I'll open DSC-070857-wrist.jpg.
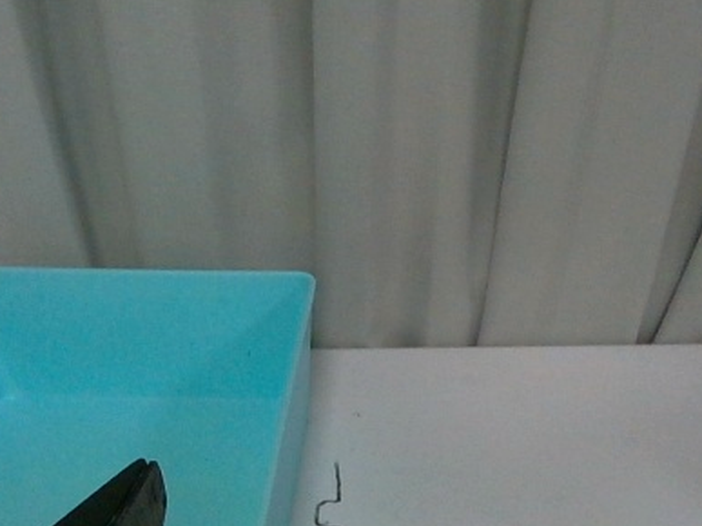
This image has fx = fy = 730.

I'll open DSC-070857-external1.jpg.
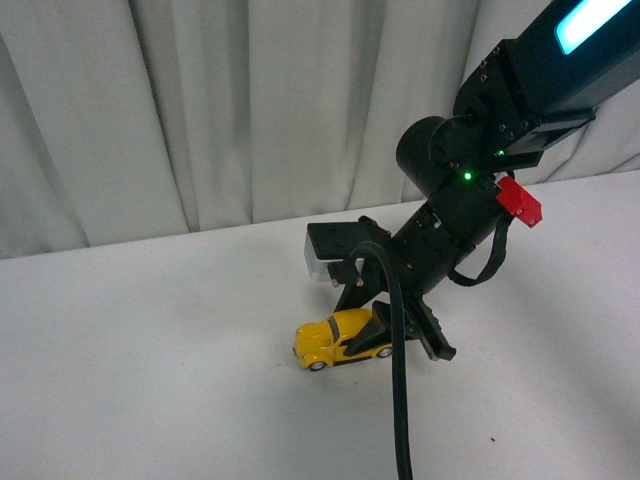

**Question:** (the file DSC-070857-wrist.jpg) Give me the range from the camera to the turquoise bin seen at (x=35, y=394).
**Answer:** Somewhere near 518 millimeters.

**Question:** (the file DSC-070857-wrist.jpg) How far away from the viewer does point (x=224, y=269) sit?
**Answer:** Looks like 532 millimeters.

